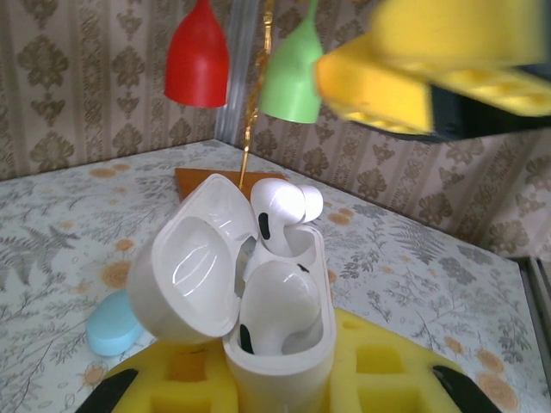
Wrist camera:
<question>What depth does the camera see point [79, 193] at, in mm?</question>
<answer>Looks like 487 mm.</answer>
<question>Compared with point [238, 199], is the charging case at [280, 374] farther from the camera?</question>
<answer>no</answer>
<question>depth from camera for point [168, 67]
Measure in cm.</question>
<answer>Depth: 41.2 cm.</answer>
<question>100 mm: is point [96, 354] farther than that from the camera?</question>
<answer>yes</answer>
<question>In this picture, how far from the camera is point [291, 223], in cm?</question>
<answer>10.0 cm or so.</answer>
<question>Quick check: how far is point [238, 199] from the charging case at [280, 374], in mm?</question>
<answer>About 56 mm, straight-line.</answer>
